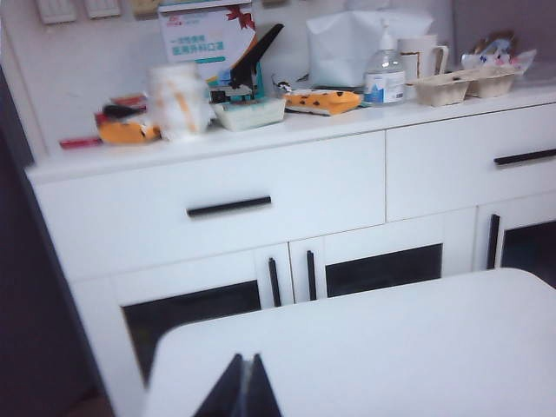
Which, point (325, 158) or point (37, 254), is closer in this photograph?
point (325, 158)

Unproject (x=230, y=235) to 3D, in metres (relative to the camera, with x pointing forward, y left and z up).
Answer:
(0.738, 0.103, -0.049)

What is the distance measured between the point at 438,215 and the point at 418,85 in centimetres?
26.3

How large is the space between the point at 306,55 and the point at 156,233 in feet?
2.957

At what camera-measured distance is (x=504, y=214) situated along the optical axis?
0.843 m

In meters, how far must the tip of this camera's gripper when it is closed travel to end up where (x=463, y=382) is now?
0.570

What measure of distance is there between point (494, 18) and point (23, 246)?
1595mm

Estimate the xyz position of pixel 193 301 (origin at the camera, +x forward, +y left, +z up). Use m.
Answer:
(0.777, 0.181, -0.180)

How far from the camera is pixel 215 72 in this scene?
3.613ft

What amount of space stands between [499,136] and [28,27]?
130.5cm

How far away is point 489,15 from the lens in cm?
120.3

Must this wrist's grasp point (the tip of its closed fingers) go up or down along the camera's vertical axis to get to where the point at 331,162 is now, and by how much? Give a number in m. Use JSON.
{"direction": "up", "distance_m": 0.123}

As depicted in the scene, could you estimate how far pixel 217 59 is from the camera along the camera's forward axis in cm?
109.0

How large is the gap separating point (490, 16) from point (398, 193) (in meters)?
0.807

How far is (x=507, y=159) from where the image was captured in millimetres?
782

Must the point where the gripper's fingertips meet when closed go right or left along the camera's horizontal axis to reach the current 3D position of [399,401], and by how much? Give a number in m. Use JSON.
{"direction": "right", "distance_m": 0.164}

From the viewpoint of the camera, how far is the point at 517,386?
542 mm

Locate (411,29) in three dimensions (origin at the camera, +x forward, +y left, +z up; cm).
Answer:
(89.1, -28.3, 40.4)

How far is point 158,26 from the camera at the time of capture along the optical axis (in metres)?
1.230

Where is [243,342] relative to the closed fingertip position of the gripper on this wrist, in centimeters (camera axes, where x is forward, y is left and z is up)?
(58.8, 6.3, -19.3)

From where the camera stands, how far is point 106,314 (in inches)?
29.44

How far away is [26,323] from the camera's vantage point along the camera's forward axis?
1208 millimetres

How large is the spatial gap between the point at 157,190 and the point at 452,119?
0.550 meters

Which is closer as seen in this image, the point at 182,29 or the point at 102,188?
the point at 102,188

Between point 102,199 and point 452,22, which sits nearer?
point 102,199
